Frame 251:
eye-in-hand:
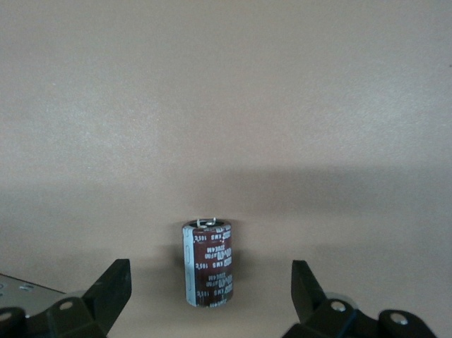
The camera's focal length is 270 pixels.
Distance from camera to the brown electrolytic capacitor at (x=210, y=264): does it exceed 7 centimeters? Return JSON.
{"estimate": true}

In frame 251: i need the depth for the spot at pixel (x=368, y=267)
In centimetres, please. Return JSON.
{"estimate_cm": 18.8}

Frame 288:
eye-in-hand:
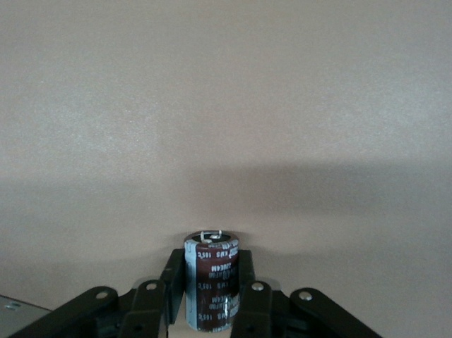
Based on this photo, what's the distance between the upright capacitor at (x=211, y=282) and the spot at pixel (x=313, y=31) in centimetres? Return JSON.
{"estimate_cm": 15.3}

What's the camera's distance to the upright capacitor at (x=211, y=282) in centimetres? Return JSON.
{"estimate_cm": 13.7}

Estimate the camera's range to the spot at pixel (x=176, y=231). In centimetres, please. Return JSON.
{"estimate_cm": 16.6}

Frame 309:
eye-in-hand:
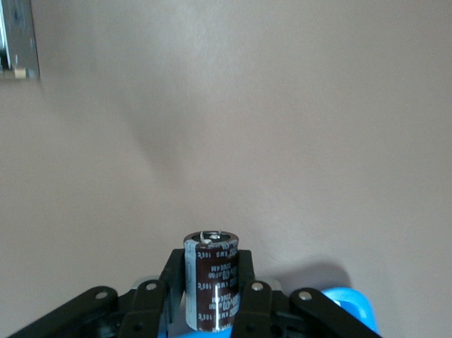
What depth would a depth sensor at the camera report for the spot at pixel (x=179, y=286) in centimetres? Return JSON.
{"estimate_cm": 14.2}

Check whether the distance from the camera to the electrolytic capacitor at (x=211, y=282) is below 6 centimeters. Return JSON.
{"estimate": false}

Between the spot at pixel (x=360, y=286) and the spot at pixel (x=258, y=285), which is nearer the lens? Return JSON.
{"estimate": "spot at pixel (x=258, y=285)"}

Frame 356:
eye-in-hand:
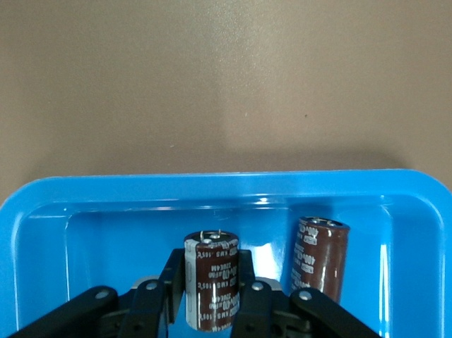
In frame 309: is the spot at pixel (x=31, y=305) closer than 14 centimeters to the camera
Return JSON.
{"estimate": false}

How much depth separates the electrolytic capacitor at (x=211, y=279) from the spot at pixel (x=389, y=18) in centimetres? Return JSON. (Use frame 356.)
{"estimate_cm": 4.1}

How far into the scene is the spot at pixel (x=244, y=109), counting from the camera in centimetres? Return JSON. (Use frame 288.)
{"estimate_cm": 16.3}

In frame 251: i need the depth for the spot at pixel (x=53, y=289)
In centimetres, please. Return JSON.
{"estimate_cm": 18.4}

